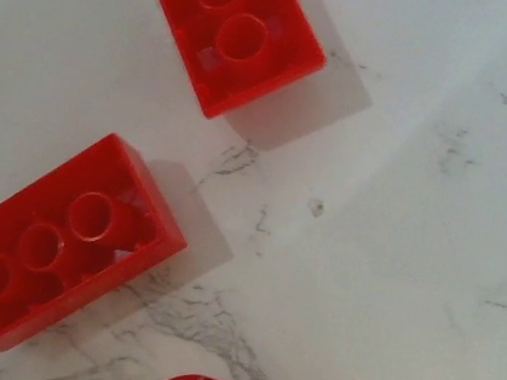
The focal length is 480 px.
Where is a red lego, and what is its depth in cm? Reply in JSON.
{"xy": [86, 228], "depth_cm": 12.3}
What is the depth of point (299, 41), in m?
0.11
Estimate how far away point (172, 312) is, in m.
0.14
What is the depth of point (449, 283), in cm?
12.1
